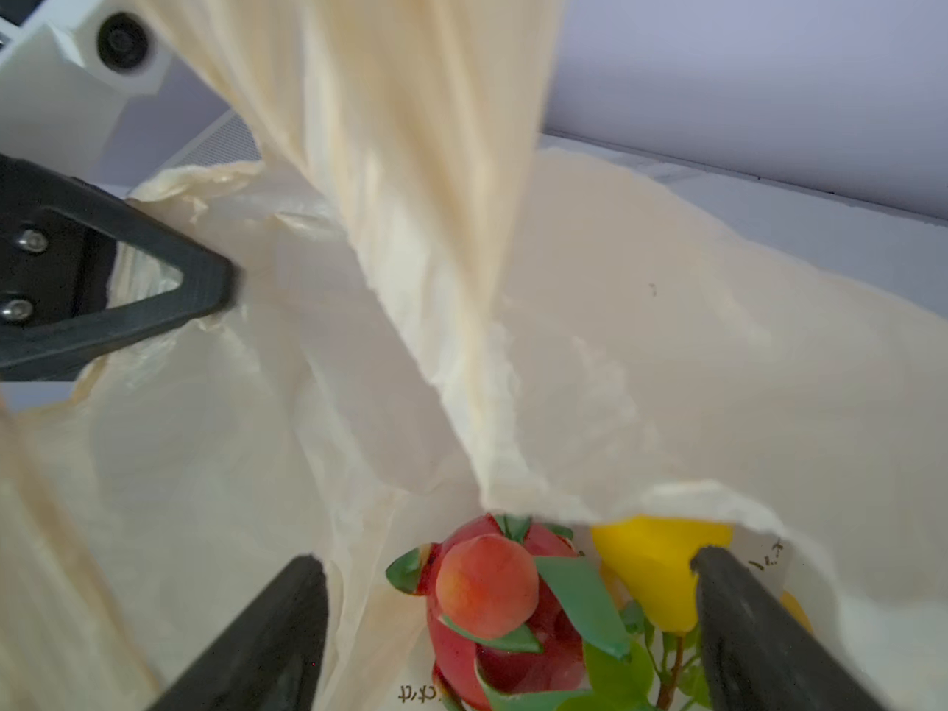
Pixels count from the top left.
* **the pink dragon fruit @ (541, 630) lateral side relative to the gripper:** right
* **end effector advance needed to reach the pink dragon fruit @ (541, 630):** 3.2 inches
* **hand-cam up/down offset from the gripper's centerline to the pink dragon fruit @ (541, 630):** down: 6.0 inches
